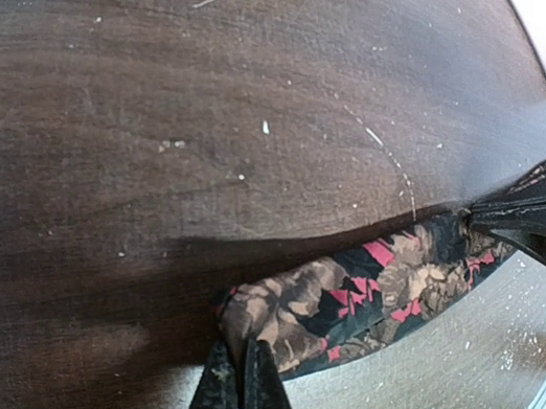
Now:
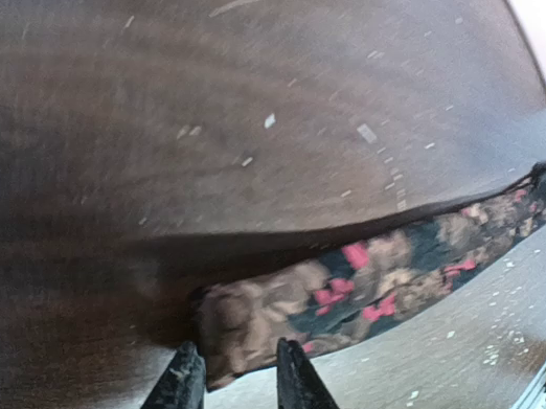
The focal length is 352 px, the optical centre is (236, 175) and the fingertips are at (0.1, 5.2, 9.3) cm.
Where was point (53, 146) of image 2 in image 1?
[13, 171]
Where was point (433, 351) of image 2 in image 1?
[451, 365]
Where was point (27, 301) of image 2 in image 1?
out of view
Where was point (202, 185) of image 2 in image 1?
[190, 207]
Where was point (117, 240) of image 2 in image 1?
[93, 277]
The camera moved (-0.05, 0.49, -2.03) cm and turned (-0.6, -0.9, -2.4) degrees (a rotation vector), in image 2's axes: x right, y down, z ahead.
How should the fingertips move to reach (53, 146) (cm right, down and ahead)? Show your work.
Match in image 1: (13, 171)
Lens distortion: too large to triangulate
Estimated depth: about 10.9 cm
Right of the camera: about -6.3 cm
Down from the camera: about -1.0 cm
From the fingertips = (right, down, depth) - fingertips = (-6.3, -1.0, 10.9) - (0.1, 5.2, 9.3) = (-6.4, -6.2, 1.6) cm
Between the fingers? no
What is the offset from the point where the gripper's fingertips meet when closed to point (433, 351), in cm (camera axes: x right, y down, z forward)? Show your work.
Match in image 1: (451, 365)
Lens distortion: too large to triangulate
Estimated depth: about 18.6 cm
Right of the camera: about 12.9 cm
Down from the camera: about 11.6 cm
From the fingertips = (right, down, depth) - fingertips = (12.9, 11.6, 18.6) - (0.1, 5.2, 9.3) = (12.8, 6.4, 9.3) cm
Between the fingers? no
